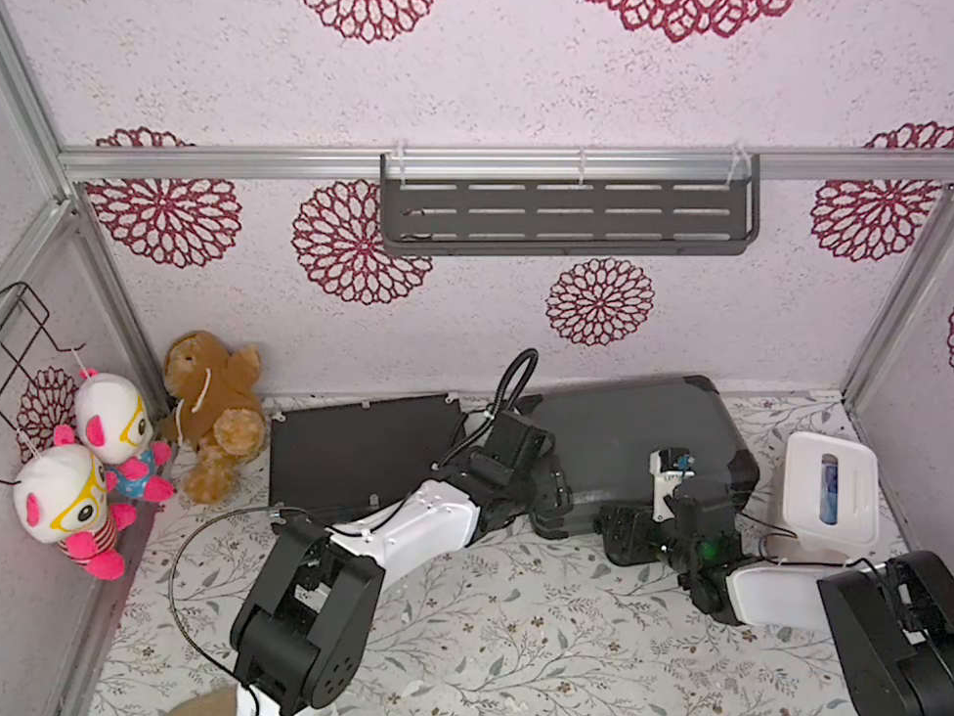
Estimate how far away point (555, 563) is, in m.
1.04
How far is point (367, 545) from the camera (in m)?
0.60
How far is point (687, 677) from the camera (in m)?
0.93
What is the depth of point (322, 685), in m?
0.56
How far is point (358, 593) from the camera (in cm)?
55.7
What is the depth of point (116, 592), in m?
1.04
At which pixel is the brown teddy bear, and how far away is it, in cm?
(214, 387), 111.8 cm
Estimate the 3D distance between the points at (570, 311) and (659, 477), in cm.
36.5
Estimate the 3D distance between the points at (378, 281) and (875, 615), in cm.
83.1
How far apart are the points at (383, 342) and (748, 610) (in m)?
0.73
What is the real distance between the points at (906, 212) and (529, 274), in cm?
53.8
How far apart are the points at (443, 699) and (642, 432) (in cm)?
47.1
